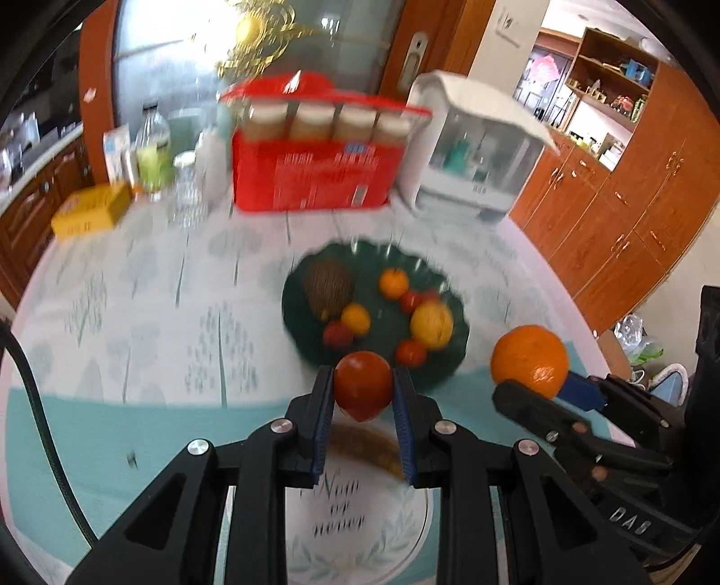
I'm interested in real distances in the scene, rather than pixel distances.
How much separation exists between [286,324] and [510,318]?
0.36 metres

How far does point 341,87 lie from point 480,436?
0.68m

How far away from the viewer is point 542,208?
5.438ft

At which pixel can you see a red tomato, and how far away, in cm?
(362,385), 10.8 cm

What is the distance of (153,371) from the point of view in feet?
0.80

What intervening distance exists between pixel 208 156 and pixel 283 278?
278 mm

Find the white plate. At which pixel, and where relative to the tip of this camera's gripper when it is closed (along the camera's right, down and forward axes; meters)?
(360,518), offset (0.003, 0.170, 0.077)

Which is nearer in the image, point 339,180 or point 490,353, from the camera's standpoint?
point 490,353

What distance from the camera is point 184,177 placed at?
0.40 meters

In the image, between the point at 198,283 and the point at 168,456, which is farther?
the point at 198,283

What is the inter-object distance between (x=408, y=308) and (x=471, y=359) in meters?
0.11

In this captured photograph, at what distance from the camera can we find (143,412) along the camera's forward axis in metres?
0.21

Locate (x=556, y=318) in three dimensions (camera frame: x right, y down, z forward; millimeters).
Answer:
(401, 27, 456)

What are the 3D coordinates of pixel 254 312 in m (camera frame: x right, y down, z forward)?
(-0.127, 0.010, 0.322)

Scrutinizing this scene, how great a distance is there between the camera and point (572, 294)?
4.947 ft

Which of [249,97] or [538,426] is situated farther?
[249,97]

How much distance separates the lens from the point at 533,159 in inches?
16.92

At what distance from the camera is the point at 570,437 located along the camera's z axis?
0.08 m

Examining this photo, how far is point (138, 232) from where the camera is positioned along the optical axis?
356 mm
